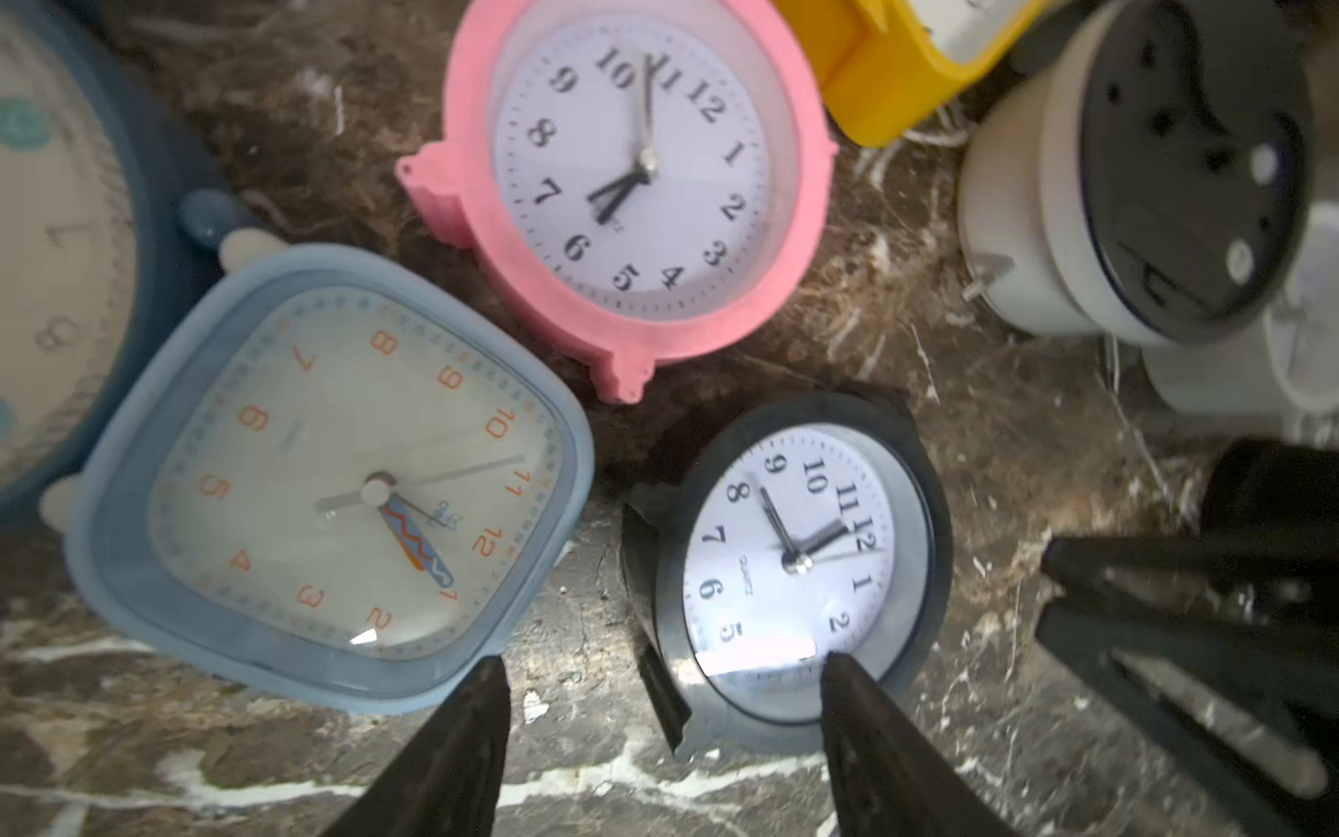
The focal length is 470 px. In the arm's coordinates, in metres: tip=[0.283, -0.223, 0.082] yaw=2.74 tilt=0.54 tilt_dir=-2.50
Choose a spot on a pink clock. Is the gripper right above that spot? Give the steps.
Pink clock: pixel (625, 172)
Going straight down, the gripper lands at: (605, 570)
Offset right in the picture ≈ 0.002 m
Offset up in the picture ≈ 0.116 m
Picture right, in the arm's axes = (cos(yaw), sin(yaw)) = (cos(2.74), sin(2.74)) = (-0.920, 0.391)
Picture up, in the arm's axes = (-sin(yaw), cos(yaw)) = (-0.391, -0.920)
Move = offset right × picture right + offset up × picture up = 0.002 × (-0.920, 0.391) + 0.116 × (-0.391, -0.920) = (-0.047, -0.106) m
New position = tip + move = (0.283, -0.223) + (-0.047, -0.106) = (0.236, -0.329) m
Length of the move = √((-0.047)² + (-0.106)²) = 0.116 m
Lined up (within 0.02 m)? 0.116 ≥ 0.02, so no
